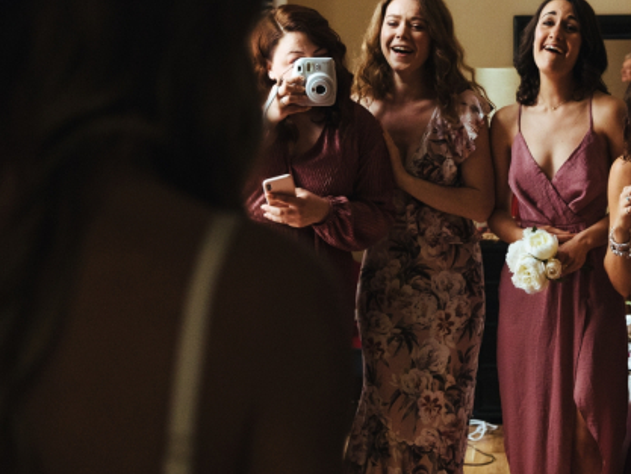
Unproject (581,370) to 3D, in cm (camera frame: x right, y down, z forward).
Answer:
(60, 30, 222)

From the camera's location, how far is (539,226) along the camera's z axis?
7.64 ft

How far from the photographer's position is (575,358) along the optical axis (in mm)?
2244

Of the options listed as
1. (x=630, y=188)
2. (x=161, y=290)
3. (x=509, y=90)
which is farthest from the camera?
(x=509, y=90)

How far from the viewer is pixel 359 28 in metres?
5.19

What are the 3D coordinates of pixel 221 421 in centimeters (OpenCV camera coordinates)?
(-5, 11, 56)

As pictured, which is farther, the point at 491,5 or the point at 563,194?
the point at 491,5

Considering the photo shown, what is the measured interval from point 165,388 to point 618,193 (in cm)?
175

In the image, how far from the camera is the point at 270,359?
22.0 inches

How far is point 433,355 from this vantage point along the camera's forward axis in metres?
2.25

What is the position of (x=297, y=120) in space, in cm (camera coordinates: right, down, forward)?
(-4, -26, 223)

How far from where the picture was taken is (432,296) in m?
2.25

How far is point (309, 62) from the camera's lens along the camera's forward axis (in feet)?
6.83

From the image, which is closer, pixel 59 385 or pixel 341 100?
pixel 59 385

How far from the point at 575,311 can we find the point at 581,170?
322mm

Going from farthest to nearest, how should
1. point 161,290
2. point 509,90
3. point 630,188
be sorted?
point 509,90, point 630,188, point 161,290

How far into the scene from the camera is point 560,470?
223 cm

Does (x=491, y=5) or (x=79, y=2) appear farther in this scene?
(x=491, y=5)

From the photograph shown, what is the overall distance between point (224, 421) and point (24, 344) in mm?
119

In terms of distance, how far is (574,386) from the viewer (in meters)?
2.25

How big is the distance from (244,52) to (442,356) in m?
1.70

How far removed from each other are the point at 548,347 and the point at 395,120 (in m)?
0.64

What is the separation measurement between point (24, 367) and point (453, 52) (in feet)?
6.28
